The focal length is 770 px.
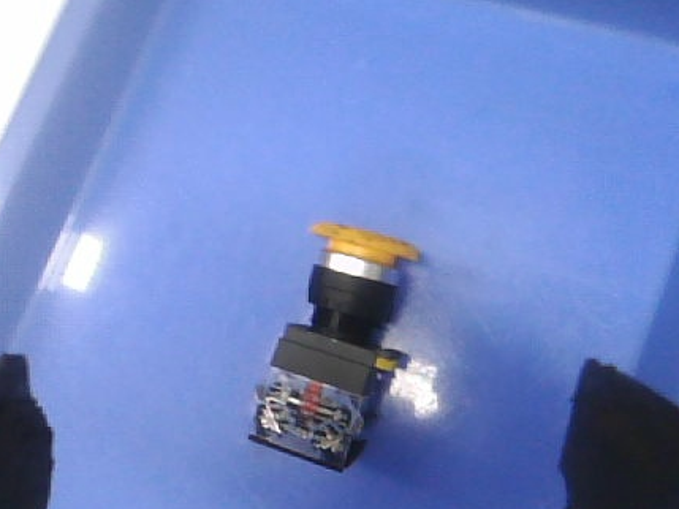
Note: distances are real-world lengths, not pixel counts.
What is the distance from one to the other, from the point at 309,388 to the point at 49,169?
0.135 metres

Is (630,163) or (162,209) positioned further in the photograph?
(162,209)

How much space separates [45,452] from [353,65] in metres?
0.225

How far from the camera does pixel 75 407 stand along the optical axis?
288mm

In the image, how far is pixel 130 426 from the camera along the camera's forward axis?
0.927ft

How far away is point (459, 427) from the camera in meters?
0.263

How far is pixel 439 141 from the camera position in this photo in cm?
28.3

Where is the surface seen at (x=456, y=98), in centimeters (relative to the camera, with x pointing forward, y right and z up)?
(28.5, 4.3, 5.7)

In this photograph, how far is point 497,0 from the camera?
0.288 metres

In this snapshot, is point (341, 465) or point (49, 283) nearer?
point (341, 465)

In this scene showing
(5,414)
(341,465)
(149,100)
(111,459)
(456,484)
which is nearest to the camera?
(5,414)

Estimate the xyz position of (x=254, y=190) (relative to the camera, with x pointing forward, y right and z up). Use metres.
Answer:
(0.292, -0.032, 0.024)

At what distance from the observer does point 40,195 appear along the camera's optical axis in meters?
0.288

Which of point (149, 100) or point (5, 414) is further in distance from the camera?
point (149, 100)

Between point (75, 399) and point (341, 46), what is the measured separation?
0.167 m

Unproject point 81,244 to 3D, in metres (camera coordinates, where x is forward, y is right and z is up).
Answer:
(0.300, -0.101, 0.004)

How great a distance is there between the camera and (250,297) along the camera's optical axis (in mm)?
284

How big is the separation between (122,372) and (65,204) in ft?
0.227

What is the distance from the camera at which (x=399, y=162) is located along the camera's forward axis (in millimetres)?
285

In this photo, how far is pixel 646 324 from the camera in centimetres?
25.5

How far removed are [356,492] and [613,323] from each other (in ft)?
0.334

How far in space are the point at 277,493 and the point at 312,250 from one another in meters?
0.086

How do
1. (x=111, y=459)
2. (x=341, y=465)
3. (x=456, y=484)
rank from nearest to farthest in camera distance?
(x=341, y=465) → (x=456, y=484) → (x=111, y=459)
